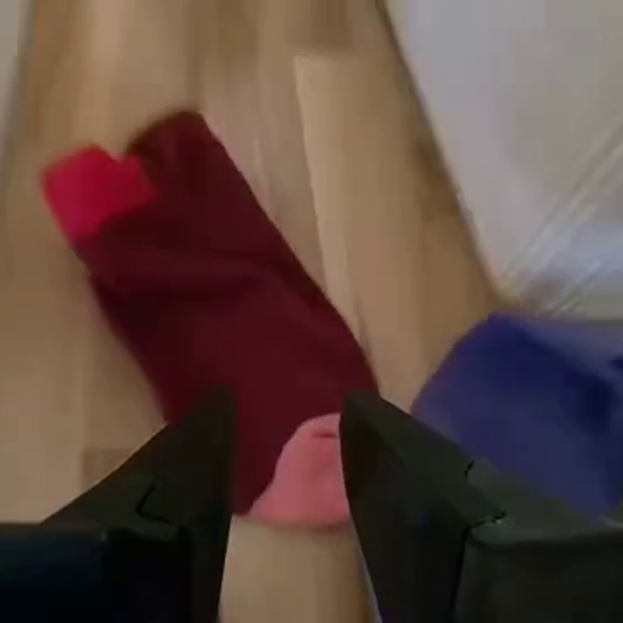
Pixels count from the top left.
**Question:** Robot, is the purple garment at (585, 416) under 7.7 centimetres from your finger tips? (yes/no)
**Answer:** no

